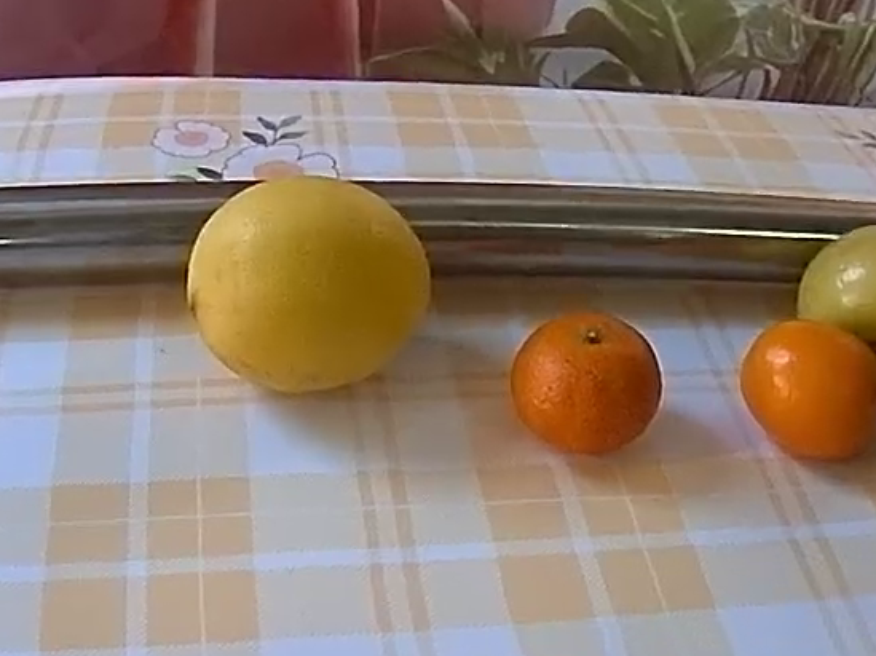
To separate the lemon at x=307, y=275 from the green fruit at x=873, y=281 by inserting the gripper between them, on which side of the lemon does it enter in the image, left or right? right
Which direction, as seen by the camera, would carry the lemon away from the green fruit at x=873, y=281 rather than toward it: right or left? left
